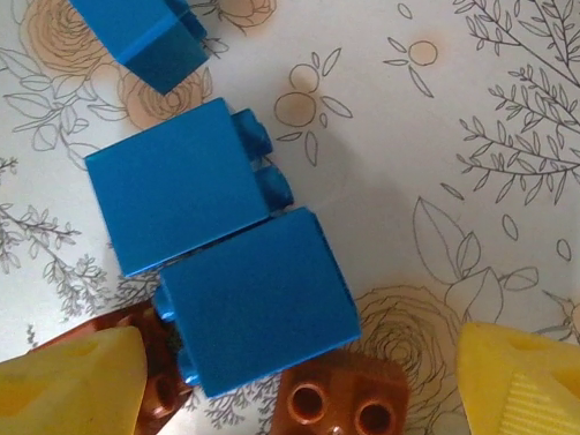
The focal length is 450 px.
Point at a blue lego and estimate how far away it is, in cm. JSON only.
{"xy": [260, 302], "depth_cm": 10.2}
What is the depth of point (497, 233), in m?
0.128
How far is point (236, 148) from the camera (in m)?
0.107
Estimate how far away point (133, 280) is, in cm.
13.8
